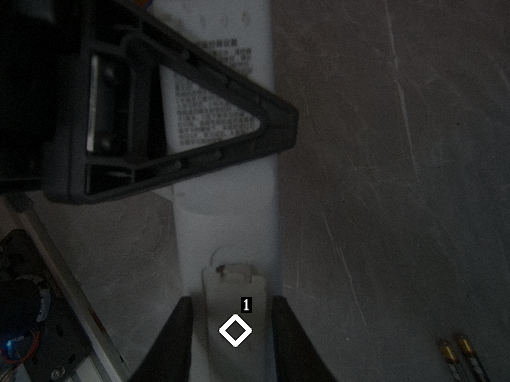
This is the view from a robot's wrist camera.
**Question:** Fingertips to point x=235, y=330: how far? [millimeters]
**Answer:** around 8 mm

